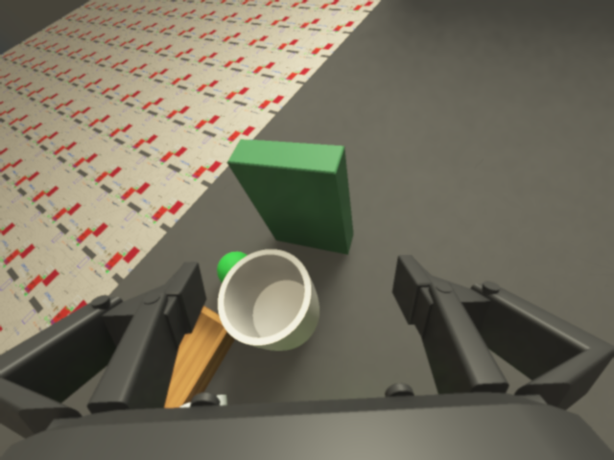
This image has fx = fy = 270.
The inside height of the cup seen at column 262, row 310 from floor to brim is 0.05 m.
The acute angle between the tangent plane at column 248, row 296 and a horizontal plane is 86°.
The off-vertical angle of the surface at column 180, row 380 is 90°.
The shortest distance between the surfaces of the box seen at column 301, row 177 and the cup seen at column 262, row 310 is 0.03 m.
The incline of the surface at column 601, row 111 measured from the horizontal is 0°.
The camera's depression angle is 58°.
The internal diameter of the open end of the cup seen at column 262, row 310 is 0.06 m.
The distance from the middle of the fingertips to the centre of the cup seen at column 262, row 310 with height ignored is 0.04 m.
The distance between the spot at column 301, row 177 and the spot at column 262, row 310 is 0.12 m.
